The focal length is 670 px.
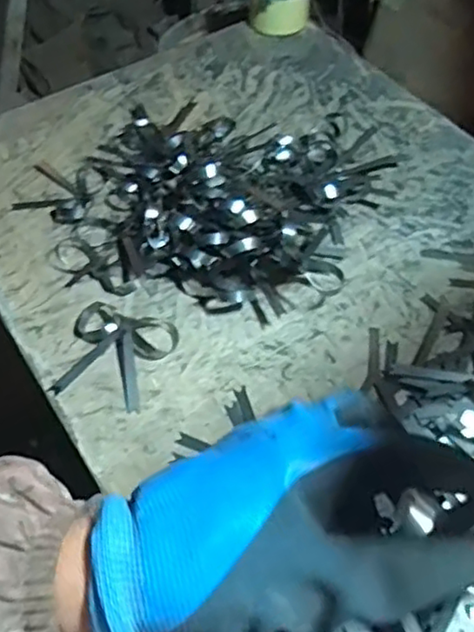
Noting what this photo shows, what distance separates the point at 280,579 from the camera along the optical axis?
9.35 inches

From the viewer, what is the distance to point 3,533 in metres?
0.25

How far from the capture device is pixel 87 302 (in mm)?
603

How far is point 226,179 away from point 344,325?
0.18 metres

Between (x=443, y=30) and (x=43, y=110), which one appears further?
(x=443, y=30)

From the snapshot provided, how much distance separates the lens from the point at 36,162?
0.71 metres

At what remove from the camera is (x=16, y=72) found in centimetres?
155.4

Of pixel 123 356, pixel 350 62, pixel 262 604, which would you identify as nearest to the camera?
pixel 262 604

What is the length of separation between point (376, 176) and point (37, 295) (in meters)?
0.37

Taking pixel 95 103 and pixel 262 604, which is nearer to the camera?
pixel 262 604

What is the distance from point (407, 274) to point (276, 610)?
454mm

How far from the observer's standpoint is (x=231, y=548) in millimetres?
240

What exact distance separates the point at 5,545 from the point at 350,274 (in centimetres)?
45.3

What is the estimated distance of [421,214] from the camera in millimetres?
686

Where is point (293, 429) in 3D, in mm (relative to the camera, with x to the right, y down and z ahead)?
(23, 46, 272)

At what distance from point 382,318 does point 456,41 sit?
1.18m

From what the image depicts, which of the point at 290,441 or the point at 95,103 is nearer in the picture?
the point at 290,441

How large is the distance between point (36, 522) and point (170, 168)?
1.479ft

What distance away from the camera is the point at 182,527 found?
0.813ft

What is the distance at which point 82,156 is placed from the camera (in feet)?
2.35

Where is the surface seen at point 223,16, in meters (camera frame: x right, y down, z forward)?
(-0.020, -0.455, 0.992)

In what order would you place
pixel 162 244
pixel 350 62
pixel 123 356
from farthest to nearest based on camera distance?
pixel 350 62 → pixel 162 244 → pixel 123 356

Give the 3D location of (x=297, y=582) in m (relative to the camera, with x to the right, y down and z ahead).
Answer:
(0.021, 0.093, 0.238)
